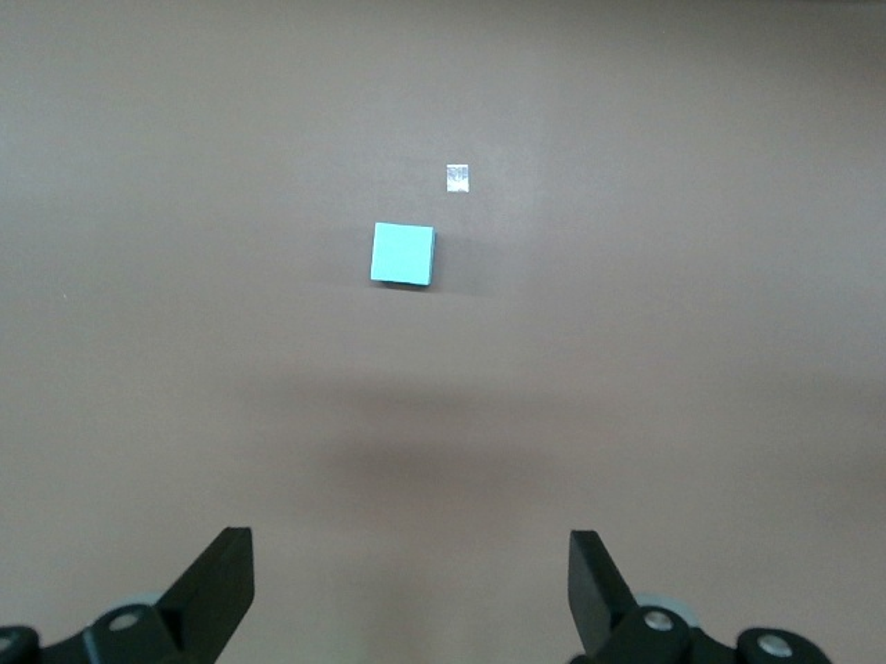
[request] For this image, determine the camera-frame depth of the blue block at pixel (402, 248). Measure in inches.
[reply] 22.0 in.
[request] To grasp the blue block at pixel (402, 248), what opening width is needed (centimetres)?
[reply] 6.2 cm.
